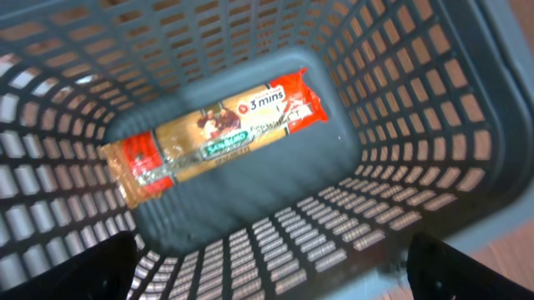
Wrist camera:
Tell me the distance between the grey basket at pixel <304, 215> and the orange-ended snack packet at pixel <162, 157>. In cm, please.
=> 21.3 cm
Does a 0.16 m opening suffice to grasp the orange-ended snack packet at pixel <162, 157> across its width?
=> yep
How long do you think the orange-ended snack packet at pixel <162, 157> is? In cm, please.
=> 31.5 cm
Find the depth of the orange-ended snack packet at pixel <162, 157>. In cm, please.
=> 38.1 cm
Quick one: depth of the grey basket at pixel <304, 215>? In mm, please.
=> 349 mm
